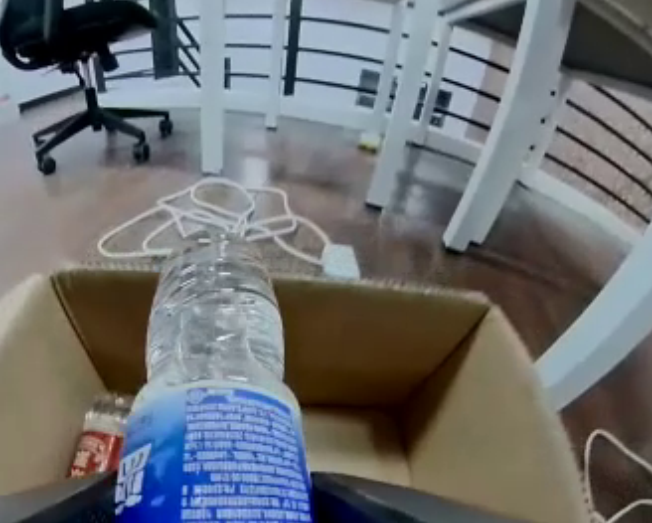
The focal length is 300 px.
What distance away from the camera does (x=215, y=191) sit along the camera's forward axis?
792 mm

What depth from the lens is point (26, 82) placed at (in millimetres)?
1811

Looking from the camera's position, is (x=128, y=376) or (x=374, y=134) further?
(x=374, y=134)

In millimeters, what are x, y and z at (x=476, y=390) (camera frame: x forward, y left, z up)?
(275, -149, -114)

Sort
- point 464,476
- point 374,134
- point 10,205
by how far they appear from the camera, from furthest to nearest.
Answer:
point 374,134
point 10,205
point 464,476

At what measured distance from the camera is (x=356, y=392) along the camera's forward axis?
35.6 cm

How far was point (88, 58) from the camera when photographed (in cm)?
82.3

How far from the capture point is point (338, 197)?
0.910 meters

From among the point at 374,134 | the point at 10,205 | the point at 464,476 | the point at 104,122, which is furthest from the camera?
the point at 374,134

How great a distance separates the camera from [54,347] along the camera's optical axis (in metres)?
0.183

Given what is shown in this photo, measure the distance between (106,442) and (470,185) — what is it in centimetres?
85.2

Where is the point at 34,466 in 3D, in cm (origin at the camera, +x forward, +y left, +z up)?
(12.9, 22.9, -16.4)

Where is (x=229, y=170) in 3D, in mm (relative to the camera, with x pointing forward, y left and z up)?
(937, 292, 303)

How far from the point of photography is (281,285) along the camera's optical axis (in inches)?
9.84

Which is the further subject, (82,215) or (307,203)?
(307,203)

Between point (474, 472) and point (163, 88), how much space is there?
96.18 inches

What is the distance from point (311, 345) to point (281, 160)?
3.046 feet

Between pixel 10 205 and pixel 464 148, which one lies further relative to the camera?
pixel 464 148

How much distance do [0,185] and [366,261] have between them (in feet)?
4.068

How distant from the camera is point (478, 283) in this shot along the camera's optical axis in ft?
2.401

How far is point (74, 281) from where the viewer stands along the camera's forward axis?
0.188 m

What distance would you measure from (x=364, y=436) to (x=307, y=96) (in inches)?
77.34

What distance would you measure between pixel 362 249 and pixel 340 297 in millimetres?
455
